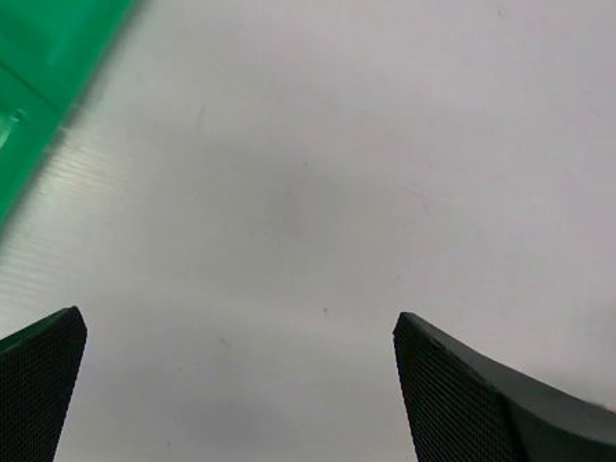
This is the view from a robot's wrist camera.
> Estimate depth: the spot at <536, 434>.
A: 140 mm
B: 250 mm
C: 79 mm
C
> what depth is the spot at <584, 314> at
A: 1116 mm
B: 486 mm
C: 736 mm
B
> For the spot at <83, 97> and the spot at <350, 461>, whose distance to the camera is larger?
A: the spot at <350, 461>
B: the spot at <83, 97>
A
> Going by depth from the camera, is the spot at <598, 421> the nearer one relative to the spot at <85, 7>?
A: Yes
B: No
A
